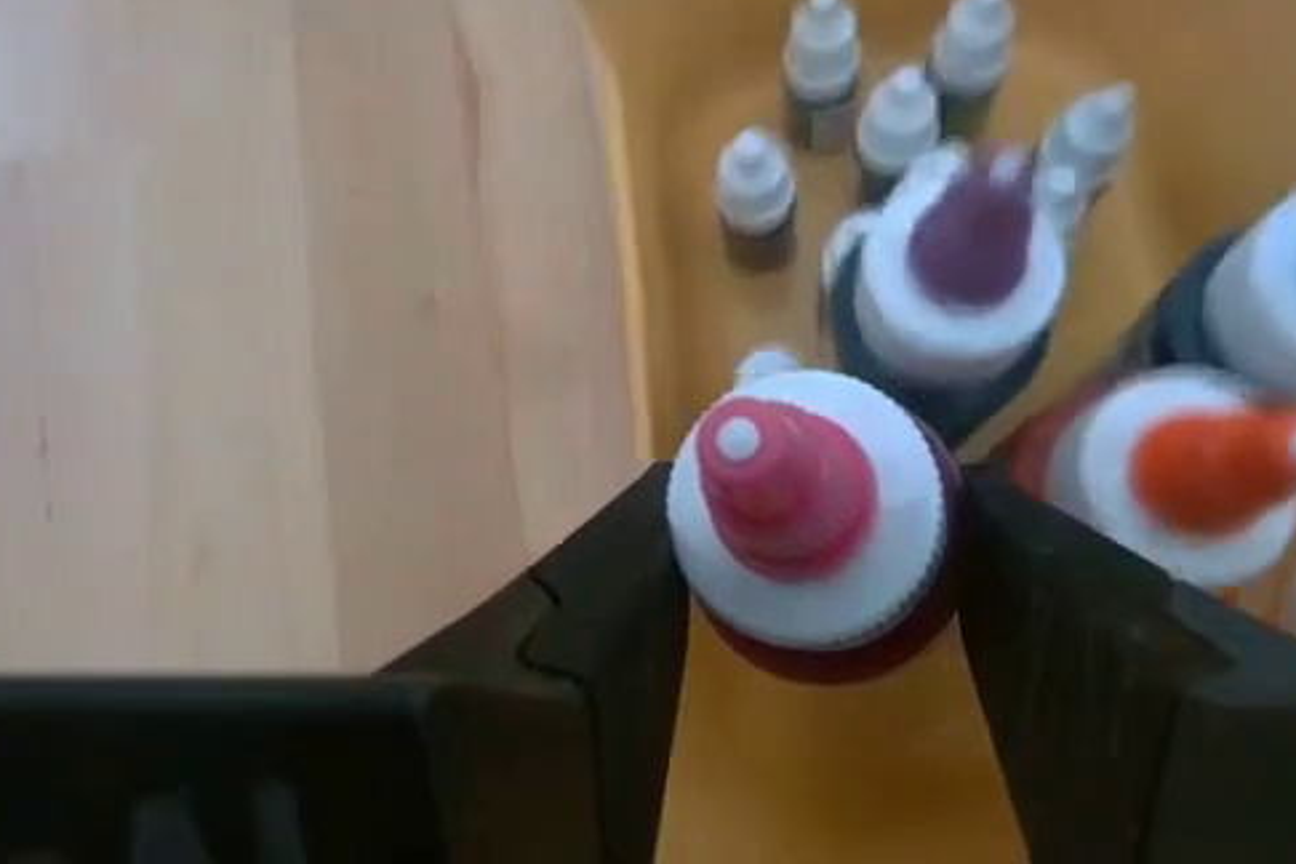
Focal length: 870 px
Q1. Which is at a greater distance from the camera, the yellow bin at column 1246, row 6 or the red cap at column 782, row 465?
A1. the yellow bin

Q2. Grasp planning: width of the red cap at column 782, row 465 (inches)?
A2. 0.7in

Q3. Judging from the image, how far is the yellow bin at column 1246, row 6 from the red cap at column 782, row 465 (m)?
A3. 0.160m

